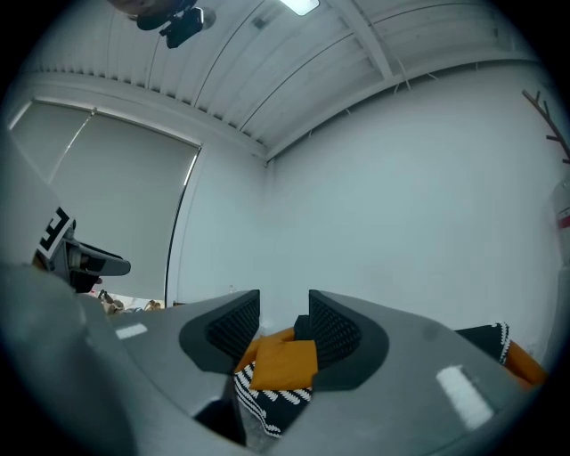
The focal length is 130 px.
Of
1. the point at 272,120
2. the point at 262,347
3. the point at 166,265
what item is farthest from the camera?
the point at 272,120

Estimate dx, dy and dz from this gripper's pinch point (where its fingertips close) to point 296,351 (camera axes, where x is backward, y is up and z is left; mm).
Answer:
(-546, -723, -82)

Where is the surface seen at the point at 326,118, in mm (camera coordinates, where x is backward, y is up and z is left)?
(-1296, 1259, -497)

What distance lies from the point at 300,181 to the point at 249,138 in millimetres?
1081

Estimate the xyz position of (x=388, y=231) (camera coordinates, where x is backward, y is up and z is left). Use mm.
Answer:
(-785, -35, -716)

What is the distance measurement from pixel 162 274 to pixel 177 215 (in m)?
0.639

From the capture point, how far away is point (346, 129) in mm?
1199

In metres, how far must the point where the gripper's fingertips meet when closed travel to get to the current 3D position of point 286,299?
1.394

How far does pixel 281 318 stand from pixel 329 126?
2291 millimetres

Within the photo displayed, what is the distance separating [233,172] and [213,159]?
1.002 feet

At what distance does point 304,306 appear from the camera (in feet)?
3.718

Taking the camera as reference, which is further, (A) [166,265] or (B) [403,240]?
(A) [166,265]

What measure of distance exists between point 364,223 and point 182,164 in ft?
6.639

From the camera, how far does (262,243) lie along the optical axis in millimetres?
1750

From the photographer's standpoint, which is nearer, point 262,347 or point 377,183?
point 262,347

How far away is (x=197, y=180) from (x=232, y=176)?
1.508 ft

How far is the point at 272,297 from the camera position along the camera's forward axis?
1.446 m

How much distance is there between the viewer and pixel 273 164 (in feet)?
6.696

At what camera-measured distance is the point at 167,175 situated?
1202mm

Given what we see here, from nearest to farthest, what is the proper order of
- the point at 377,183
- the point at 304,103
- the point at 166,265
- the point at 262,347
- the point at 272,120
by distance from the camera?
the point at 262,347, the point at 377,183, the point at 166,265, the point at 304,103, the point at 272,120

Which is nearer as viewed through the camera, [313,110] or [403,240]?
[403,240]

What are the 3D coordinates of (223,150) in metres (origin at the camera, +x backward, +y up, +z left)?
(-1.586, 1.010, 0.807)

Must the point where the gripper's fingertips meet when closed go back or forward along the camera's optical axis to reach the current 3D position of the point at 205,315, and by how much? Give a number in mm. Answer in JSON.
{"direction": "back", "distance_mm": 45}

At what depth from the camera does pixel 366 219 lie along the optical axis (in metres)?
0.923

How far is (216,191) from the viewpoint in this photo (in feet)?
4.753

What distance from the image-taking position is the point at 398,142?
79.2 centimetres

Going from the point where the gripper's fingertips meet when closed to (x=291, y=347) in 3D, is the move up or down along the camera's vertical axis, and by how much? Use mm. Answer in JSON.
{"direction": "down", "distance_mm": 734}
